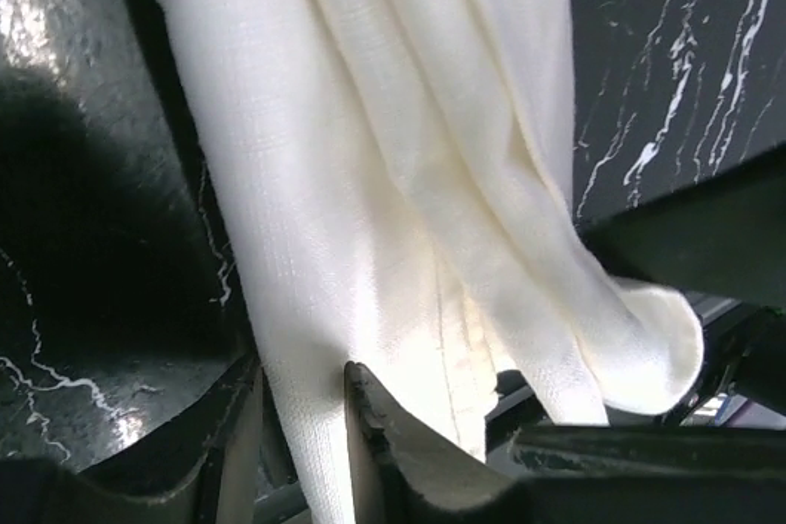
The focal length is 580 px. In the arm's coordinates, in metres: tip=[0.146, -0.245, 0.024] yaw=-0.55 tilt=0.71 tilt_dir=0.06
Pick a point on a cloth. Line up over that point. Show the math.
Cloth: pixel (378, 82)
Spot straight below the gripper: (306, 374)
Error right in the image ≈ 0.018 m
Error up in the image ≈ 0.071 m
Image right, in the arm's axes = (cos(yaw), sin(yaw)) = (cos(-0.55), sin(-0.55)) = (0.853, -0.523)
Image up, in the arm's axes = (-sin(yaw), cos(yaw)) = (0.523, 0.853)
Move = error right × image right + error up × image up = 0.018 × (0.853, -0.523) + 0.071 × (0.523, 0.853) = (0.052, 0.051) m
Target = tip + move = (0.146, -0.245) + (0.052, 0.051) = (0.198, -0.194) m
Length of the move = √(0.052² + 0.051²) = 0.073 m
Lined up already (within 0.02 m)? 0.073 ≥ 0.02, so no
